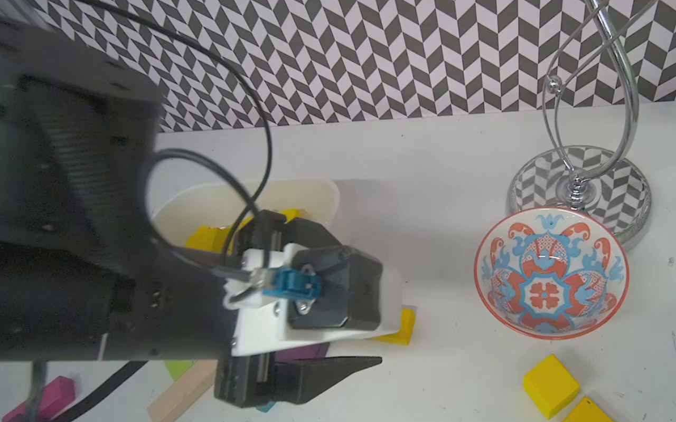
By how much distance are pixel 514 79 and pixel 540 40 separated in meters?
0.053

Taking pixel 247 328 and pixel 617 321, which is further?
pixel 617 321

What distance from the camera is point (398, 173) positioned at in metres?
0.486

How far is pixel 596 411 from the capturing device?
217 millimetres

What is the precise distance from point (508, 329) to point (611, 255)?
0.106 metres

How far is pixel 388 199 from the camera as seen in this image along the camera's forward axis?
1.508 feet

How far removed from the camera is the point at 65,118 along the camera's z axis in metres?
0.140

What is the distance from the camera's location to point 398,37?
49.4cm

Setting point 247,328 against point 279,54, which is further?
point 279,54

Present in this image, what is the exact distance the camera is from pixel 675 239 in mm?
282

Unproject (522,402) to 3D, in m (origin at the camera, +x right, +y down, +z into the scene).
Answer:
(0.149, 0.146, 0.251)

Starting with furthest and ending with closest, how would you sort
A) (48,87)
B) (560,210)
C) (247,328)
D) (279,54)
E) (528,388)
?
(279,54), (560,210), (528,388), (247,328), (48,87)

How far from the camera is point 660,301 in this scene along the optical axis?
0.832 feet

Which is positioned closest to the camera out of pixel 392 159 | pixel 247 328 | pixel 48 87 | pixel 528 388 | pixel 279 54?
pixel 48 87

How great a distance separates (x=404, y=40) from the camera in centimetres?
49.3

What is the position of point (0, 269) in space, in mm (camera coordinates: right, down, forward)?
(-120, 22, 160)

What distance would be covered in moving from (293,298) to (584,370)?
0.250 metres

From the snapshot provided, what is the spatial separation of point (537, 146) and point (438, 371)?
0.301 meters

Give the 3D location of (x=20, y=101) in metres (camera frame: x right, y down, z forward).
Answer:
(-0.091, -0.029, 0.135)

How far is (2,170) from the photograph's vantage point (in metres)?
0.141

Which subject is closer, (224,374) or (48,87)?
(48,87)

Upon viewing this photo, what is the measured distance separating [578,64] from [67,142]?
499 mm

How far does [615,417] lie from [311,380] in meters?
0.230
